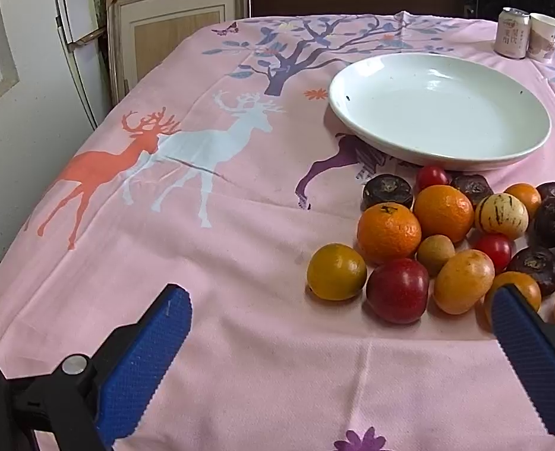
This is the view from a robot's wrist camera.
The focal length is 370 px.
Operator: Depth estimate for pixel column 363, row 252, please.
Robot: 25 centimeters
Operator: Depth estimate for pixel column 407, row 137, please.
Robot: 35 centimeters
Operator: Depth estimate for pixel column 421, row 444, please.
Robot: 15 centimeters
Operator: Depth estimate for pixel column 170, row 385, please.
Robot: 20 centimeters
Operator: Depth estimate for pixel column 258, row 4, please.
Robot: 123 centimeters
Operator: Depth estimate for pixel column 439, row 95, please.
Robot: 41 centimeters
